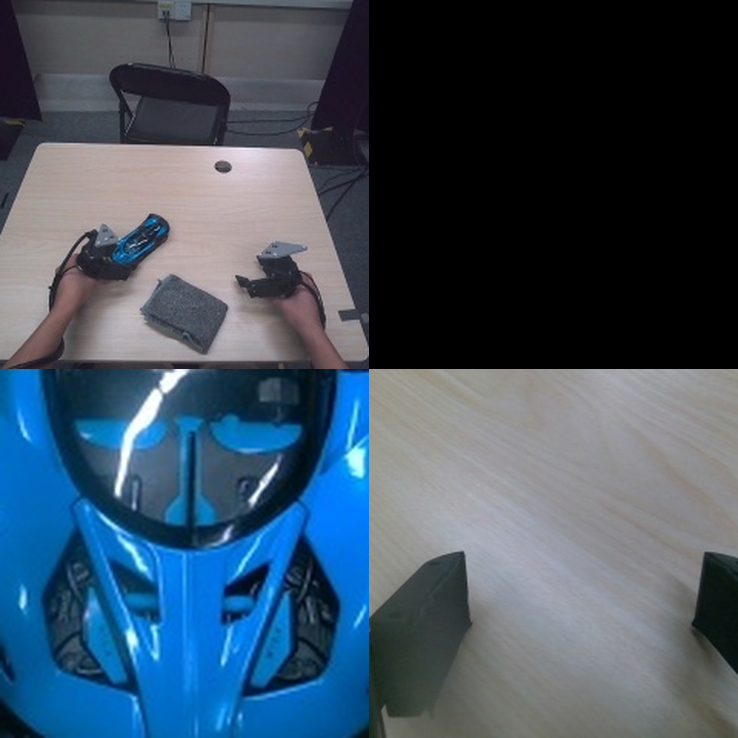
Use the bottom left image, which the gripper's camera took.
What's the depth to the car at (187, 408)? Answer in a sentence.
That's 3 inches.
Looking at this photo, what's the depth of the point at (13, 479)? Answer in a sentence.
It's roughly 3 inches from the lens.
Camera distance of the point at (249, 677)? Tell me briefly.
Maybe 3 inches.
